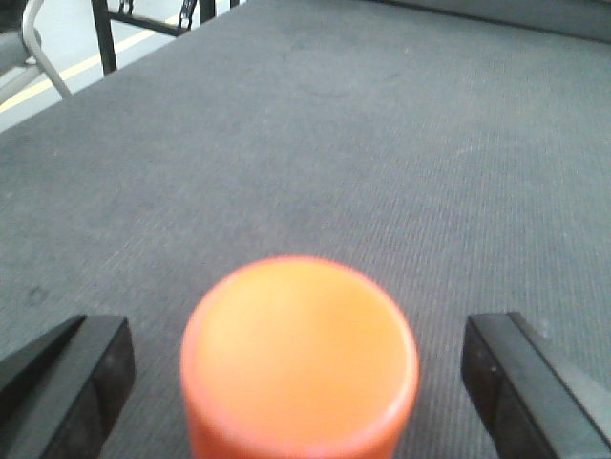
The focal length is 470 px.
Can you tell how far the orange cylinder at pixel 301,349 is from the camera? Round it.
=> 9 centimeters from the camera.
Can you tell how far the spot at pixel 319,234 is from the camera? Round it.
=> 21 centimeters from the camera.
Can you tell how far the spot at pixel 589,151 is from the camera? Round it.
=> 28 centimeters from the camera.
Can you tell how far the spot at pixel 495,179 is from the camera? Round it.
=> 25 centimeters from the camera.
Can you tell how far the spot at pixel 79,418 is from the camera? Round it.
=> 10 centimeters from the camera.
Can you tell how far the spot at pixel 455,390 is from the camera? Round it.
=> 15 centimeters from the camera.
